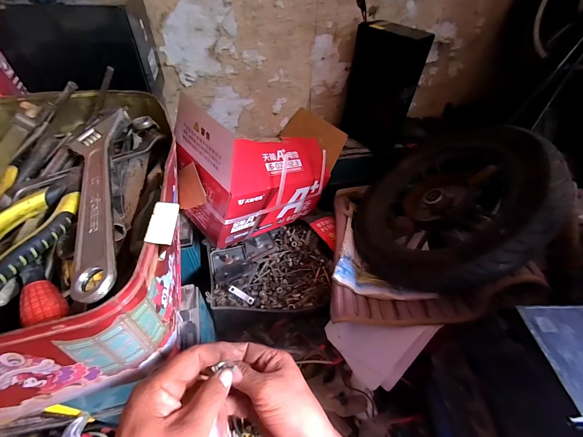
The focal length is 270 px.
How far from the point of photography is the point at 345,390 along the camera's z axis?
572 mm

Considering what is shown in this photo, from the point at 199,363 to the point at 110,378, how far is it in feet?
0.252

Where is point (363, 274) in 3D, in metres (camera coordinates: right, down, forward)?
(0.153, 0.118, 0.573)

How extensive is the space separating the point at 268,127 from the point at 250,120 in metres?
0.053

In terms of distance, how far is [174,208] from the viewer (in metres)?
0.265

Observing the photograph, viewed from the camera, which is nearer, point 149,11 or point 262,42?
point 149,11

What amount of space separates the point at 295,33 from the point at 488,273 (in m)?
0.617

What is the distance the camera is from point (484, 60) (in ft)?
2.425

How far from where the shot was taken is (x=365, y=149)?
697 millimetres

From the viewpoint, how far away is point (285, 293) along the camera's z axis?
2.011 feet

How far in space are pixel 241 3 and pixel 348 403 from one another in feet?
2.776

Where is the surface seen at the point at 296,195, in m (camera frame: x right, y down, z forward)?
(0.012, -0.051, 0.612)

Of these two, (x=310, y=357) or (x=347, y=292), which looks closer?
(x=347, y=292)

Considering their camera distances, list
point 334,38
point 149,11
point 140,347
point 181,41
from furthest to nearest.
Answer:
1. point 334,38
2. point 181,41
3. point 149,11
4. point 140,347

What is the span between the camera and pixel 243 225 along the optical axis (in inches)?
21.14

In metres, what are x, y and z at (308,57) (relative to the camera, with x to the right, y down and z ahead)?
(0.040, -0.387, 0.652)

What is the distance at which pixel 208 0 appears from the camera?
1.747 feet

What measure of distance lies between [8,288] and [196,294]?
0.256 m

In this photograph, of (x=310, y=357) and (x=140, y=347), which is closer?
(x=140, y=347)

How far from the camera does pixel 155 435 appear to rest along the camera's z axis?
198mm

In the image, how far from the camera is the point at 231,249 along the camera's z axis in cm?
64.6

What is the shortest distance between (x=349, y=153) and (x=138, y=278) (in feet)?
1.934

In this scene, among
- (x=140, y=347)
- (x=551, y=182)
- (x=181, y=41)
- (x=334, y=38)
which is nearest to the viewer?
(x=140, y=347)
